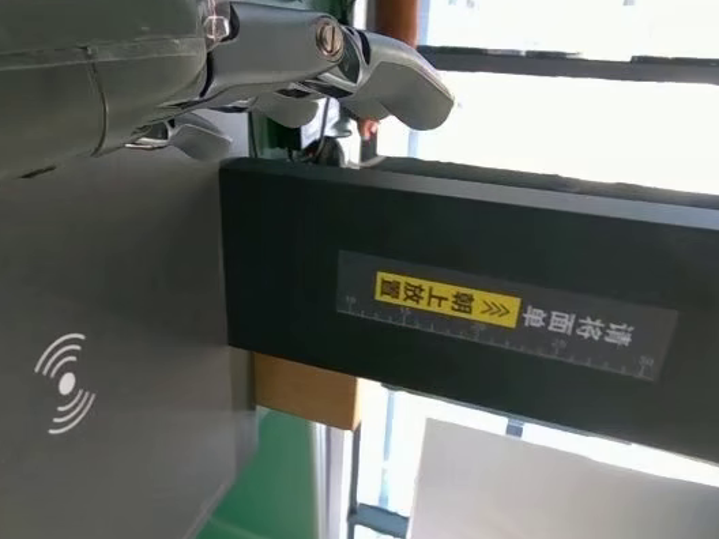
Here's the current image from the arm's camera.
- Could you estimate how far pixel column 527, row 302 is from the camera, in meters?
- 0.378 m, roughly.
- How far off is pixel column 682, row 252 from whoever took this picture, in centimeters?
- Somewhere near 34.1 cm.
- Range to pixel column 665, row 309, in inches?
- 14.0 in or so.
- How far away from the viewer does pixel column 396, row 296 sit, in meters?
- Its depth is about 0.406 m.
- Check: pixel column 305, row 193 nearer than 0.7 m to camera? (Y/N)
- Y
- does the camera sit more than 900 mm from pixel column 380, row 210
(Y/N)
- N
